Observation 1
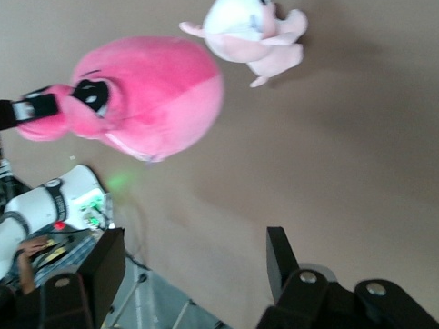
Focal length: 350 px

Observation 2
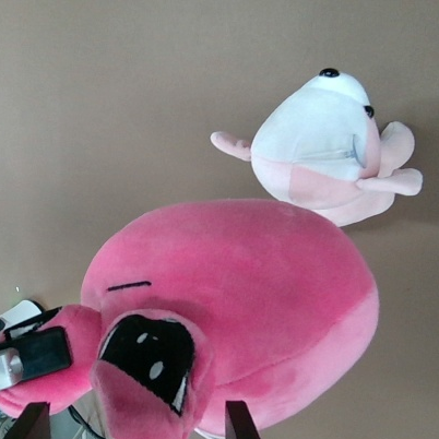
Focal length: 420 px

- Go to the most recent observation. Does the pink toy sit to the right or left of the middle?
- Right.
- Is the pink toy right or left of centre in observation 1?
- Left.
